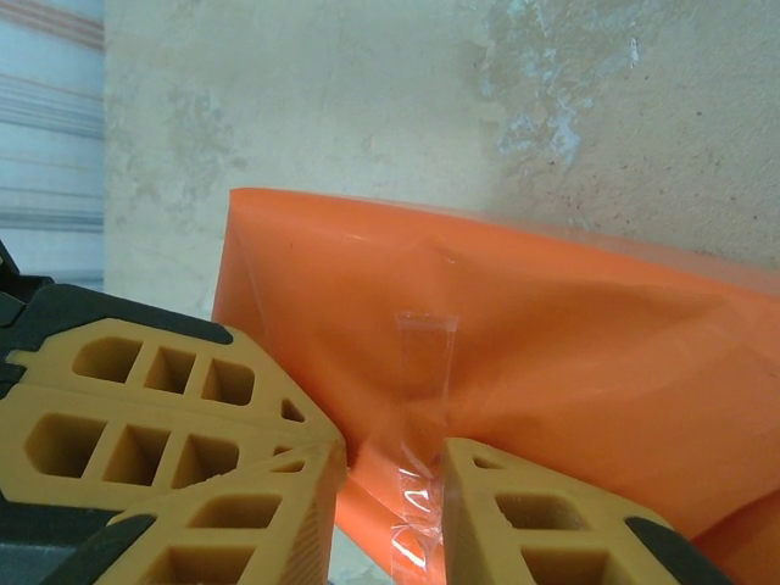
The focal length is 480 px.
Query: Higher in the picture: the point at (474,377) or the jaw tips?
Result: The point at (474,377)
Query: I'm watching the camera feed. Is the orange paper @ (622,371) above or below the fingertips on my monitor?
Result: Above
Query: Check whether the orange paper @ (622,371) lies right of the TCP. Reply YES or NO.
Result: YES
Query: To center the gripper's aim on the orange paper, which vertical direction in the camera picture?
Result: Up
